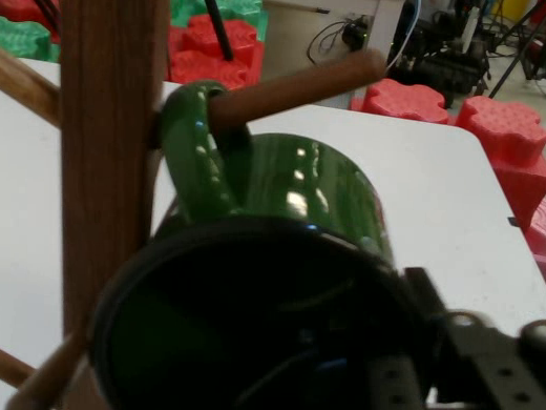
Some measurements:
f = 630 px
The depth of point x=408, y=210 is 65 cm.
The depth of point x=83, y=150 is 17 cm.
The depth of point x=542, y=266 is 103 cm.
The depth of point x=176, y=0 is 119 cm.
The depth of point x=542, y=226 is 103 cm.
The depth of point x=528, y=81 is 252 cm.
